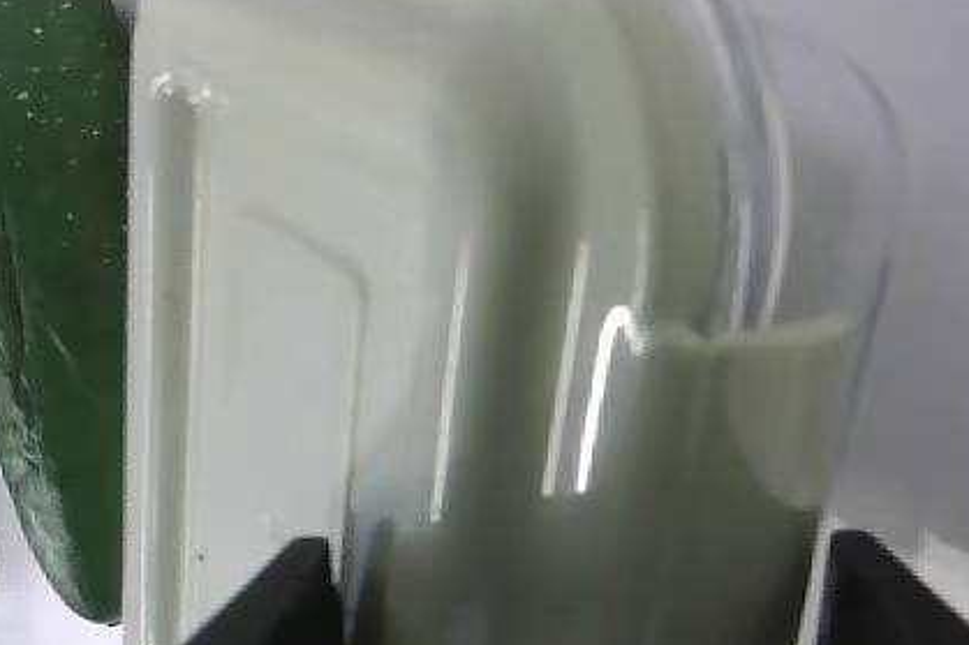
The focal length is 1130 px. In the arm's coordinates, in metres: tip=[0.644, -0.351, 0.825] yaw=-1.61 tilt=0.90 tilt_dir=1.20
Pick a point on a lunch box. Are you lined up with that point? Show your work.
Lunch box: pixel (514, 373)
Where the gripper would land if lowered vertically: (574, 613)
Gap right in the picture ≈ 0.013 m, after correcting for the viewing angle (in raw pixels, the point is left of the landing spot)
Gap up in the picture ≈ 0.030 m
Picture right, in the arm's axes = (cos(yaw), sin(yaw)) = (cos(-1.61), sin(-1.61)) = (-0.039, -0.999)
Picture up, in the arm's axes = (-sin(yaw), cos(yaw)) = (0.999, -0.039)
Move = gap right * picture right + gap up * picture up = 0.013 * (-0.039, -0.999) + 0.030 * (0.999, -0.039) = (0.029, -0.014) m
Target = tip + move = (0.644, -0.351) + (0.029, -0.014) = (0.673, -0.365) m
Distance to move = sqrt(0.029^2 + (-0.014)^2) = 0.032 m
Lined up (within 0.02 m)? 0.032 >= 0.02, so no
